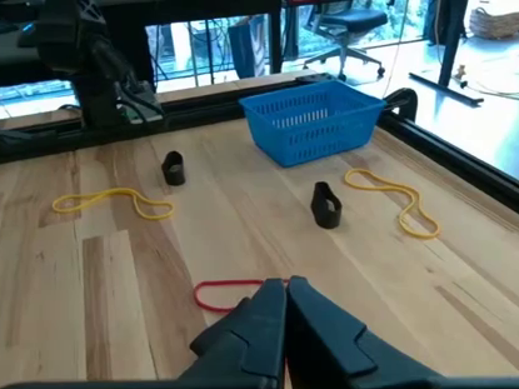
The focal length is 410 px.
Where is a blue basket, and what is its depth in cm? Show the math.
Location: (332, 119)
Edges: (253, 135), (384, 105)
Size in pixels = √((384 − 253)² + (135 − 105)²) = 134 px
Real size ≈ 16.3 cm
Depth = focal length × real size / size in pixels = 410 × 16.3 / 134 = 49.9 cm
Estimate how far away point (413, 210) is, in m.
0.406
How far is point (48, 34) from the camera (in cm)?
48.1
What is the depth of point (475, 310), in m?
0.300
